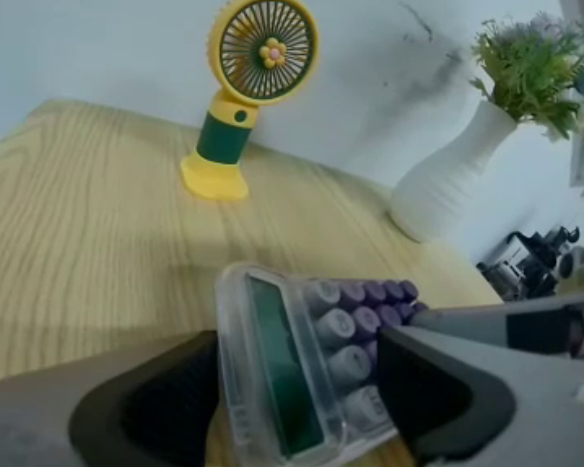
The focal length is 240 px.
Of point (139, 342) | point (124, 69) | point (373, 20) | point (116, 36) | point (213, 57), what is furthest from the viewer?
point (373, 20)

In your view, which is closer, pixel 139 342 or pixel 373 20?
pixel 139 342

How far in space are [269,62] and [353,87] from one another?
188mm

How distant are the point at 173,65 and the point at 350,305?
0.849 ft

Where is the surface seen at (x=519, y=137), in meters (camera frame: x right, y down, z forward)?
(0.678, -0.264, 0.535)

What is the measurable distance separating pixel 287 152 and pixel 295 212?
0.133m

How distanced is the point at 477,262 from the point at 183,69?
175.1cm

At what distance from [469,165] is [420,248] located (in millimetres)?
123

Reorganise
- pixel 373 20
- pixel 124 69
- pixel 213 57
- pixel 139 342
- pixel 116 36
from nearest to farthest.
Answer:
1. pixel 139 342
2. pixel 213 57
3. pixel 116 36
4. pixel 124 69
5. pixel 373 20

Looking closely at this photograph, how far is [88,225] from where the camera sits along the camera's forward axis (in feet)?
0.366

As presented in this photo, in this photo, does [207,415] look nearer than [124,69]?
Yes

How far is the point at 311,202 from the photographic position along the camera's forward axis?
0.250 m

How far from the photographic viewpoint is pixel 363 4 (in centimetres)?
19.8

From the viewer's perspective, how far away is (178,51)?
18.6cm

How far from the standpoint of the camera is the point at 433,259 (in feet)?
0.995

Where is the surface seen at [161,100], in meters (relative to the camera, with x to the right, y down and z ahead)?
(-0.137, -0.136, 0.215)

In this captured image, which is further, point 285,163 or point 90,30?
point 285,163

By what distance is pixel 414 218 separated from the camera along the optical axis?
0.960 feet

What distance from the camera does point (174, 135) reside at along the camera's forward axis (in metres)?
0.216

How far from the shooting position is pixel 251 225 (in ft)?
0.587

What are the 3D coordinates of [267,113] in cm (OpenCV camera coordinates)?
(-2.9, -14.2, 26.7)

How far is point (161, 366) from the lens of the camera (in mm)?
75

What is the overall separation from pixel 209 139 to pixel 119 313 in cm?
13.0
